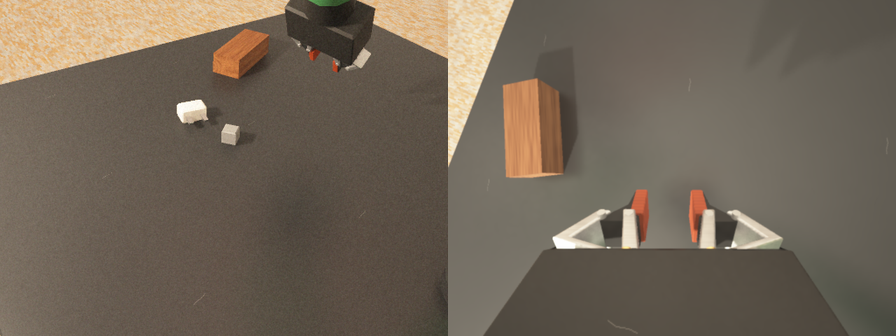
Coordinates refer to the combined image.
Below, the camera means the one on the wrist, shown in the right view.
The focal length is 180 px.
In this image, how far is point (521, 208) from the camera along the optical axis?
25.2 cm

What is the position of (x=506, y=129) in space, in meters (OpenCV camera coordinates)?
(-0.204, -0.048, 0.223)

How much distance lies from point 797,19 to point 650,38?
0.583 ft

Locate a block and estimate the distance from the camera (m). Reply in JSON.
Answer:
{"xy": [532, 129], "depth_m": 0.217}

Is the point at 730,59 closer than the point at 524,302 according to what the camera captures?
No

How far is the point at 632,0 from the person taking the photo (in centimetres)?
24.6

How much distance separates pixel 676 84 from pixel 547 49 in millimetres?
198

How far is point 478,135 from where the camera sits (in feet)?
0.886

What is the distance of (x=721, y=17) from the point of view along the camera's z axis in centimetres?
22.7

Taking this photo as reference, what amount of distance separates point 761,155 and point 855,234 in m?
0.126

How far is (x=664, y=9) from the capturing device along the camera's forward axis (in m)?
0.239

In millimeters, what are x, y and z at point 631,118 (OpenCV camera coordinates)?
(-52, -65, 236)

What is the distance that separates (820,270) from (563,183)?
0.323m

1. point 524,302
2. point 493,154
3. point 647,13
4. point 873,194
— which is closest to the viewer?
point 524,302

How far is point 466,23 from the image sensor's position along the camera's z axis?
1271mm

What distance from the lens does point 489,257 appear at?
0.255 m

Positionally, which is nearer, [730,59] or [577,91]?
[730,59]

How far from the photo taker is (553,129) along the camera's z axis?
0.237 m
